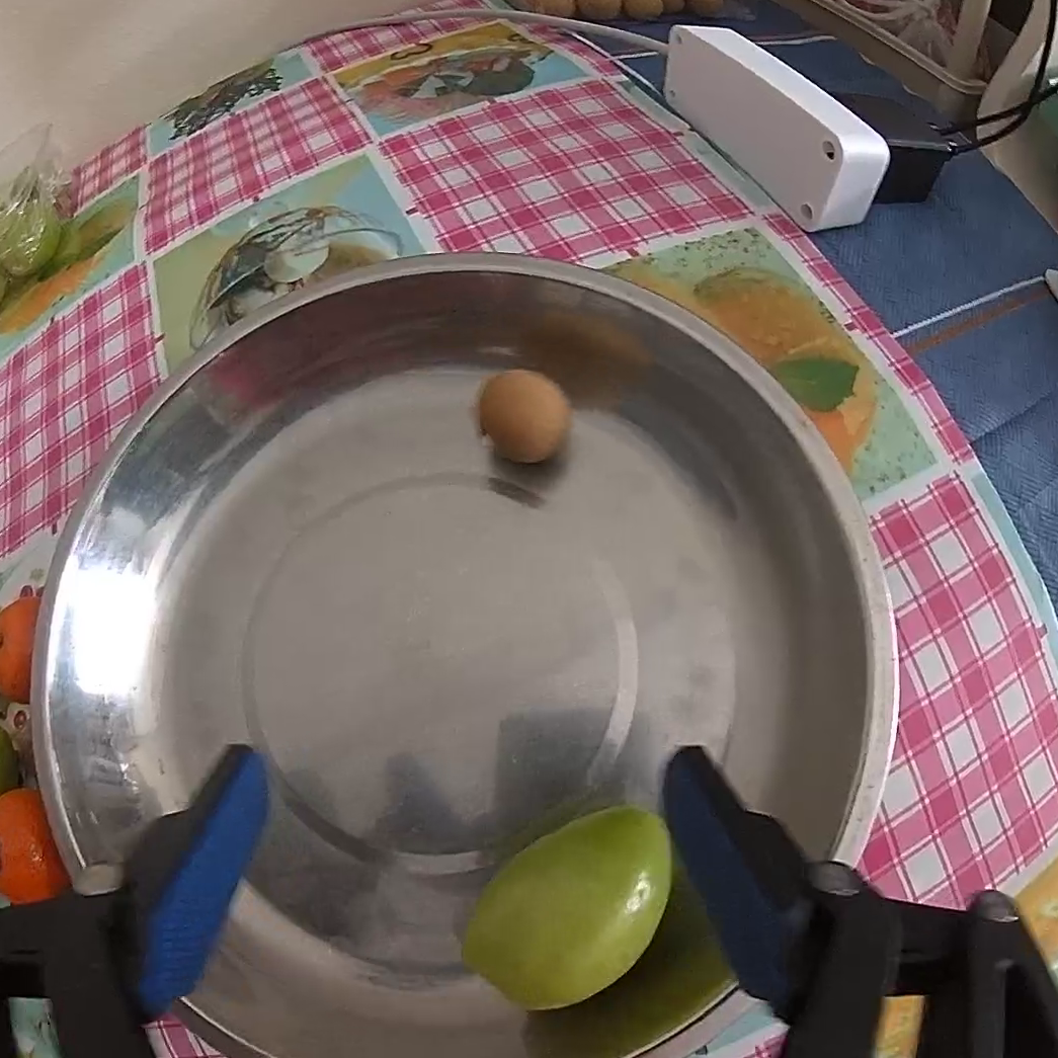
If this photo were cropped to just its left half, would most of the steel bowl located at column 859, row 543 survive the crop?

no

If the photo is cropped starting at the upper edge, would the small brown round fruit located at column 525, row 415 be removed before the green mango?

yes

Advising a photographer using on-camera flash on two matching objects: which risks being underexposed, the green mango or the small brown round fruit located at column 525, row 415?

the small brown round fruit

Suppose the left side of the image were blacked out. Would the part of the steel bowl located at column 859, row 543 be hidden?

no

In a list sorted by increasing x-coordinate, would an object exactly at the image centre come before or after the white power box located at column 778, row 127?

before

